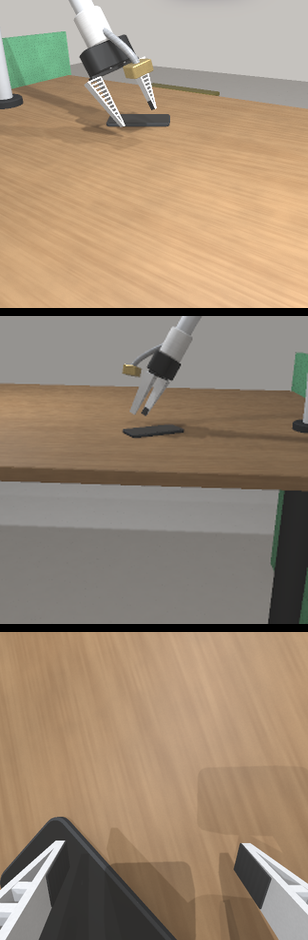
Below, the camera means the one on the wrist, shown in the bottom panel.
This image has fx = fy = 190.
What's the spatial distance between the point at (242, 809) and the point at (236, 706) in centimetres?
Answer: 6.6 centimetres
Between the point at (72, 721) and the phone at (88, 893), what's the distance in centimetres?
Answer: 12.3 centimetres
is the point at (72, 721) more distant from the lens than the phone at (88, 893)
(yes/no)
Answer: yes
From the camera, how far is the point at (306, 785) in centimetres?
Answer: 11.9 centimetres
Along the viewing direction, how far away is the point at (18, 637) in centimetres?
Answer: 15.3 centimetres
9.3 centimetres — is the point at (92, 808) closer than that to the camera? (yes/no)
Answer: no
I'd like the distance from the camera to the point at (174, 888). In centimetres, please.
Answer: 12.1 centimetres
